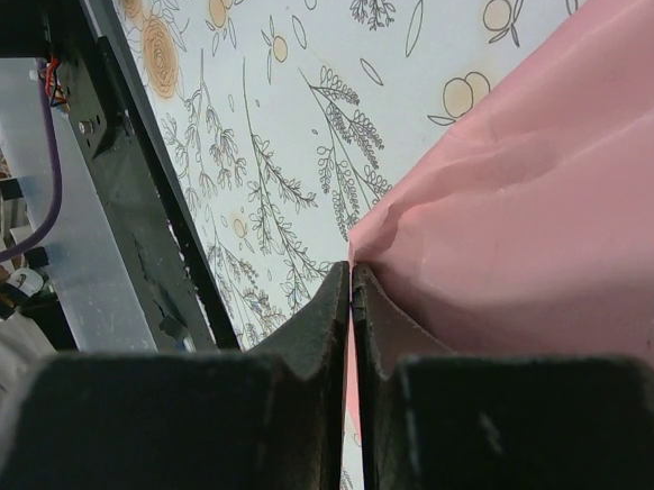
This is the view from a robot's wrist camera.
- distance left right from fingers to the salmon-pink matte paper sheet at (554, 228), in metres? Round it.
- 0.05m to the right
